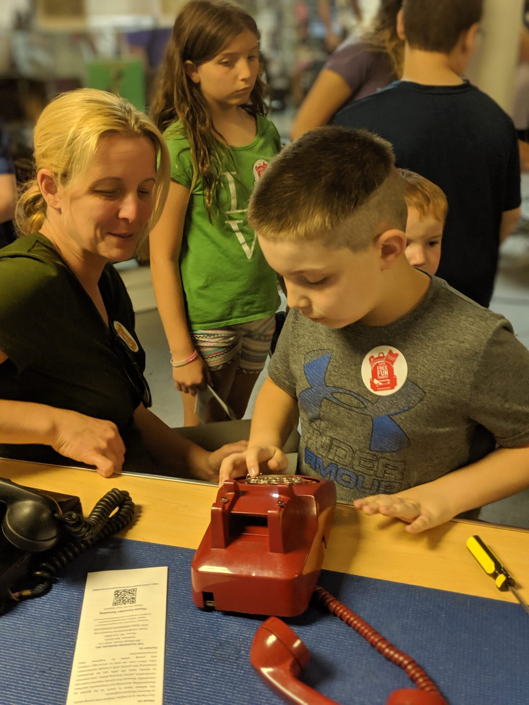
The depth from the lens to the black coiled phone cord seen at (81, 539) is one hundred thirteen centimetres.
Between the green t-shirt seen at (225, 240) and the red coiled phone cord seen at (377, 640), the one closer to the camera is the red coiled phone cord.
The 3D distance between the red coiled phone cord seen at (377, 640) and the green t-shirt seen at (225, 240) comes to eighty-one centimetres.
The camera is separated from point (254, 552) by one hundred three centimetres.
